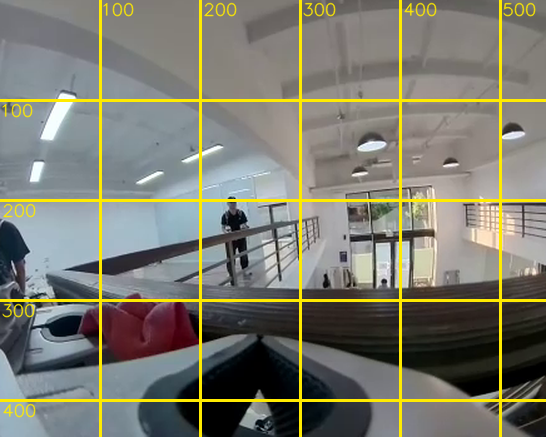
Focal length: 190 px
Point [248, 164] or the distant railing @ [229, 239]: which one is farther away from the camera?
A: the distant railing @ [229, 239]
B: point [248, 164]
B
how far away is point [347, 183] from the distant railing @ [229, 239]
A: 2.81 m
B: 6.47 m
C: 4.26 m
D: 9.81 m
B
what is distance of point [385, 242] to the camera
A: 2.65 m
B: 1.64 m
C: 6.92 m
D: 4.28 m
C
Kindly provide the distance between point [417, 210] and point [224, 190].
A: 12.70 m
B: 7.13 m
B
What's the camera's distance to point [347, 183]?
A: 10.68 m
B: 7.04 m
B
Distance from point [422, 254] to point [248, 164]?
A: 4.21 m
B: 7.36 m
B
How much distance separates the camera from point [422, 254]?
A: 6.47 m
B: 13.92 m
A
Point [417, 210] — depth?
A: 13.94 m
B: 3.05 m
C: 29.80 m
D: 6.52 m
D
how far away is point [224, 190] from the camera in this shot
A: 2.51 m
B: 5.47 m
B
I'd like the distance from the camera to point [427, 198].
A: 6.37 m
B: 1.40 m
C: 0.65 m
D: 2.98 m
A
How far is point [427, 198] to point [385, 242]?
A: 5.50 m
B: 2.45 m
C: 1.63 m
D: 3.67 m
B
